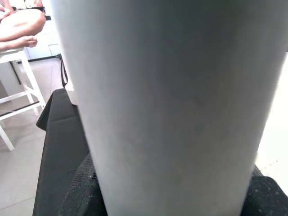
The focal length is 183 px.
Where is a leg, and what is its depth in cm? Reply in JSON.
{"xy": [167, 103], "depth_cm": 4.5}
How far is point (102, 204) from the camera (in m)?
0.062
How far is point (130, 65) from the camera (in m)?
0.043
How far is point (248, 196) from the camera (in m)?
0.061
